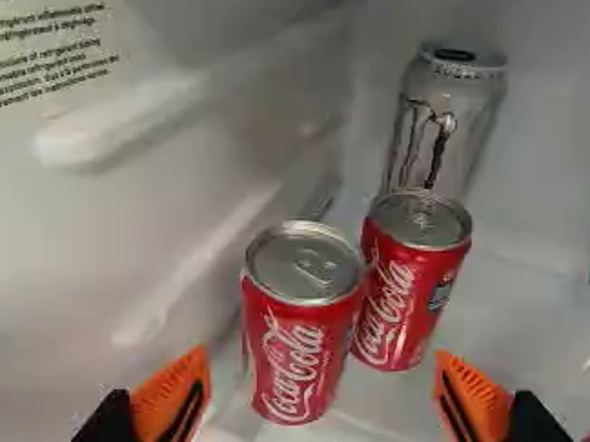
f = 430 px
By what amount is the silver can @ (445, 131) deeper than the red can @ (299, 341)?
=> about 91 millimetres
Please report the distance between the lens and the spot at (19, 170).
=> about 127 millimetres
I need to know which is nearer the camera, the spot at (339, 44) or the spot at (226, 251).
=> the spot at (226, 251)
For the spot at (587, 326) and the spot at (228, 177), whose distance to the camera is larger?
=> the spot at (587, 326)
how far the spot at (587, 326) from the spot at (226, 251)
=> about 335 millimetres
